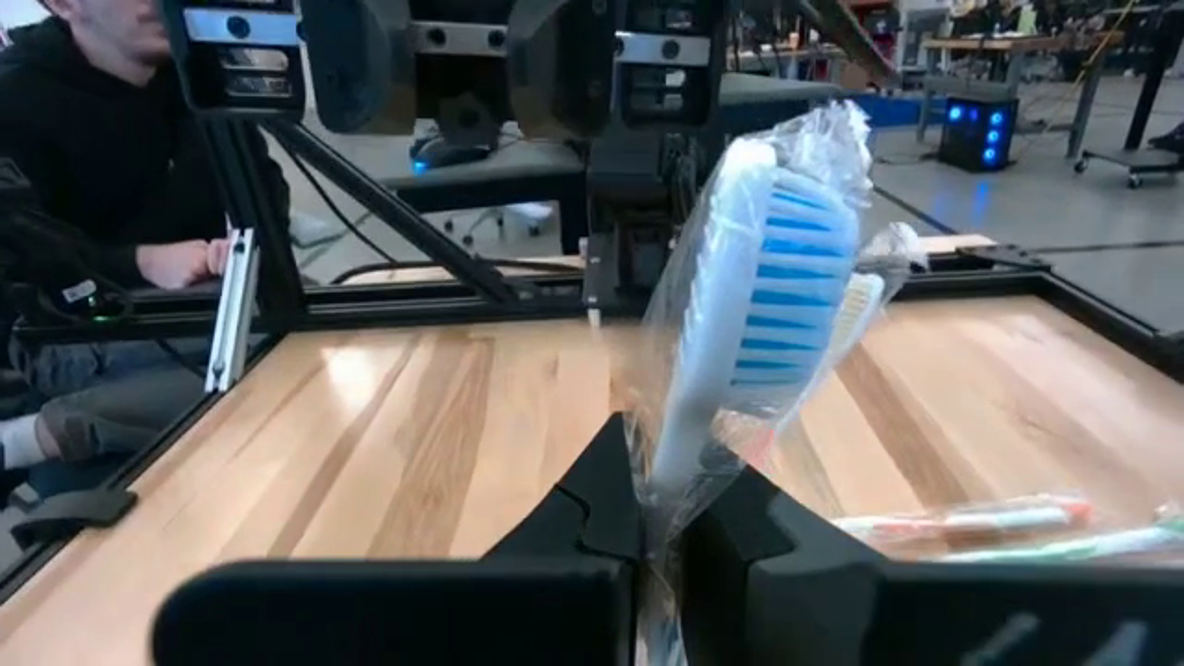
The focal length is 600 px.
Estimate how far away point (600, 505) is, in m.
0.070
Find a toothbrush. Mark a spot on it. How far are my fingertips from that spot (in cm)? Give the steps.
Where the fingertips would meet: at (650, 437), depth: about 10.9 cm
Toothbrush: at (774, 261), depth: about 6.7 cm
Forward = object depth - fingertip depth = 6.7 - 10.9 = -4.2 cm
Right of the fingertips: about 1.0 cm
Down from the fingertips: about -2.7 cm
Distance = sqrt(forward^2 + right^2 + down^2) = sqrt((-4.2)^2 + 1.0^2 + (-2.7)^2) = 5.1 cm
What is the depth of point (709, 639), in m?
0.071
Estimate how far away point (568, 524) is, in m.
0.066
